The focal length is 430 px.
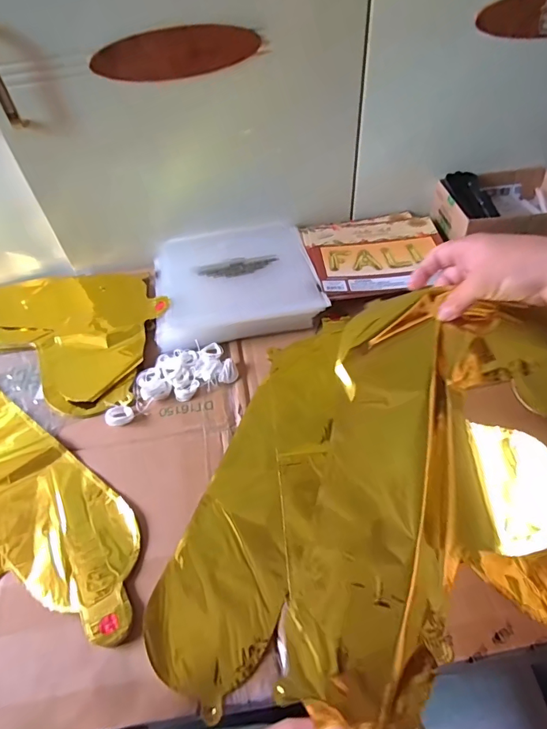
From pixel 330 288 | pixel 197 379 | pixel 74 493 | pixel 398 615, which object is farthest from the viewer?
pixel 330 288

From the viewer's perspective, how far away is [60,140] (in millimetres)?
600

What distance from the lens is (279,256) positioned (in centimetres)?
65.5

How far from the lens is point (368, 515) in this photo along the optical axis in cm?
33.9

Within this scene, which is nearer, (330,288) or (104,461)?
(104,461)

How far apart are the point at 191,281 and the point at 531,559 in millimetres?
516

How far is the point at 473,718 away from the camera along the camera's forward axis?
0.410 meters

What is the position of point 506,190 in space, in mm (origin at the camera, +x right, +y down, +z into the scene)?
(379, -283, 705)

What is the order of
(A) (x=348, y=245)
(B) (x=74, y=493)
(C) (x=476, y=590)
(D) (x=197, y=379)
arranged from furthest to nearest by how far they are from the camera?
(A) (x=348, y=245) → (D) (x=197, y=379) → (B) (x=74, y=493) → (C) (x=476, y=590)

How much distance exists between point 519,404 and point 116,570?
45.7 centimetres

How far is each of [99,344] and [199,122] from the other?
381mm

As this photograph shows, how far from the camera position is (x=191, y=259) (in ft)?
2.188

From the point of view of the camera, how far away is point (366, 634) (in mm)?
296

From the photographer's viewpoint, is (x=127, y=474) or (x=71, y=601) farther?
(x=127, y=474)

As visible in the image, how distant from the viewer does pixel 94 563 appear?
40.8 cm

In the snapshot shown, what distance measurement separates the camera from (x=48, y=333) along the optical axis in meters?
0.605

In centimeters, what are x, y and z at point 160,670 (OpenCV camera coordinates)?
(-9.1, 24.7, 35.0)

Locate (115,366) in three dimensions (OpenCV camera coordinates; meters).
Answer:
(-0.205, 0.003, 0.565)

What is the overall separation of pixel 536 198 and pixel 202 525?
70.3 cm

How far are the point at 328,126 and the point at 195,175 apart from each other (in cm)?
22.8

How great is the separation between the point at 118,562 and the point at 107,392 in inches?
8.22

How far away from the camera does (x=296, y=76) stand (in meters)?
0.683

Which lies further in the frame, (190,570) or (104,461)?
(104,461)
